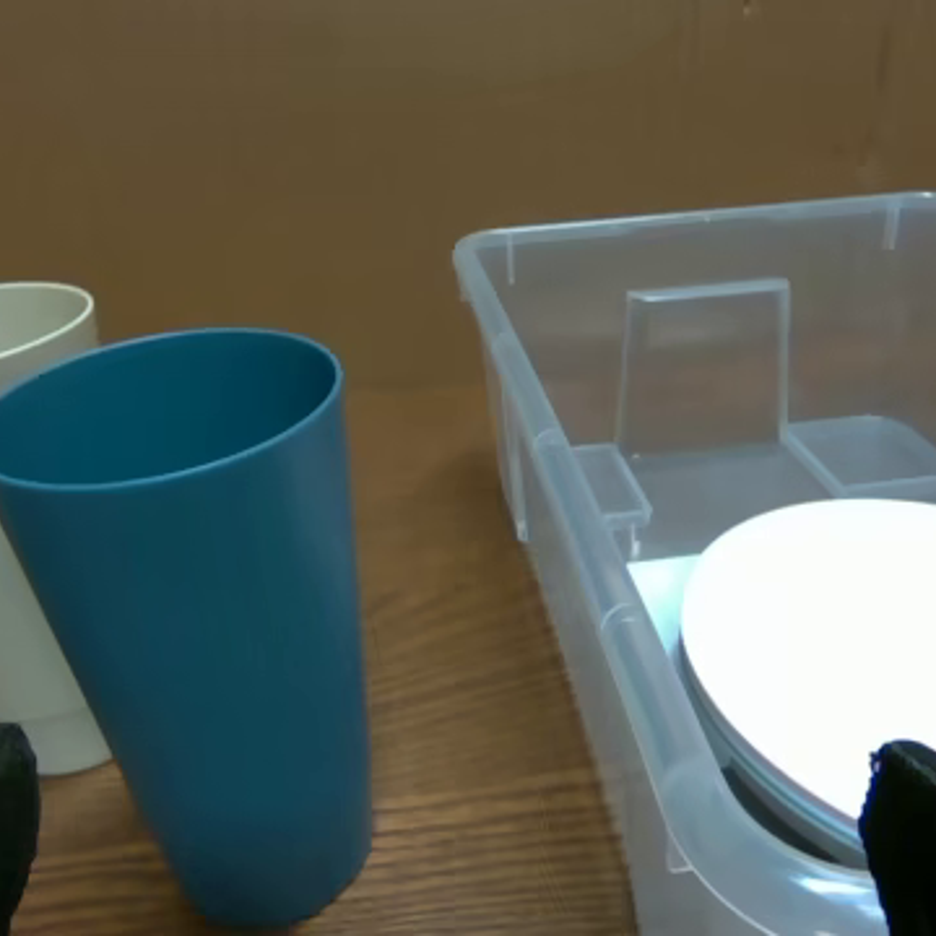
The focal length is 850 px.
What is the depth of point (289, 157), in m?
0.544
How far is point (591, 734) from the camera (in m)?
0.317
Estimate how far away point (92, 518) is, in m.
0.172
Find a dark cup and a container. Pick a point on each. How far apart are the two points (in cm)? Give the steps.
Dark cup: pixel (250, 718), depth ≈ 21.1 cm
Container: pixel (757, 360), depth ≈ 47.9 cm
Gap across the image ≈ 25.4 cm
Depth gap = 47.9 - 21.1 = 26.8 cm
Total distance = sqrt(gap across the image^2 + depth gap^2) = sqrt(25.4^2 + 26.8^2) = 36.9 cm
